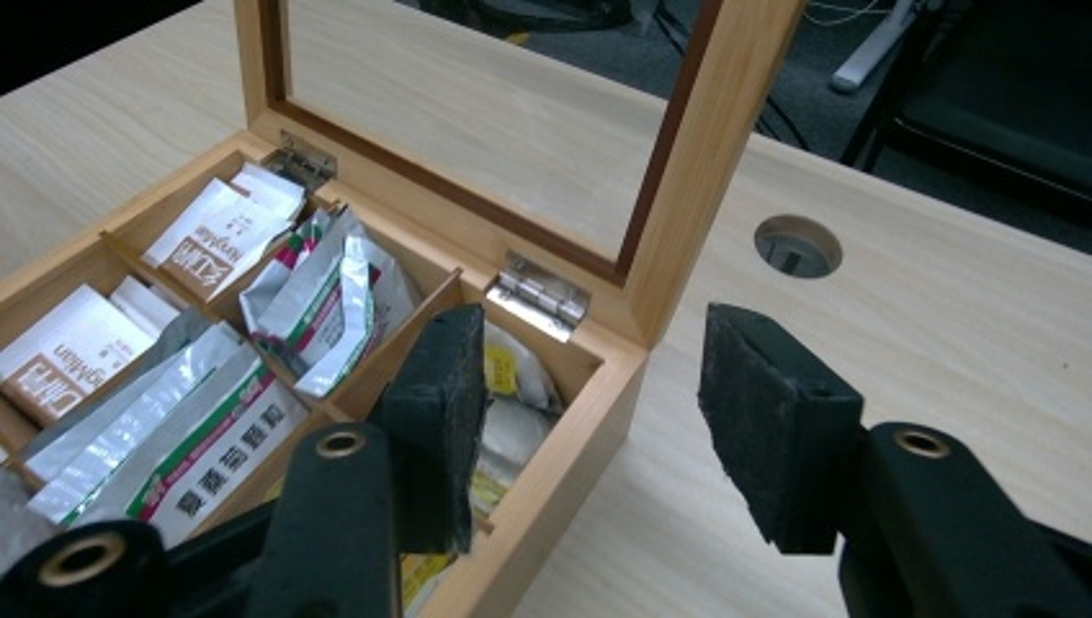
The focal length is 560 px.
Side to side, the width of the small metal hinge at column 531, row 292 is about 0.020 meters.
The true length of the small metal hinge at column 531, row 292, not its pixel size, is 0.037 meters.
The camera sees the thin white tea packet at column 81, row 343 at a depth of 0.228 meters.
